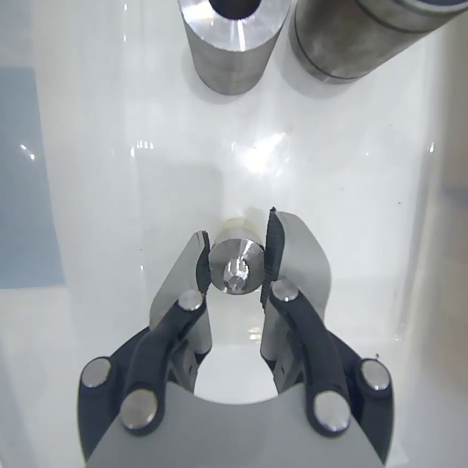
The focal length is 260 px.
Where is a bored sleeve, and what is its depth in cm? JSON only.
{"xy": [234, 22], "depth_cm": 8.2}
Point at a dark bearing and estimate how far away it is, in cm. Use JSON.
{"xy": [385, 14], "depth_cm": 7.3}
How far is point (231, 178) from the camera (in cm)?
14.4
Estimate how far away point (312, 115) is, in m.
0.139
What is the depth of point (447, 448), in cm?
14.6
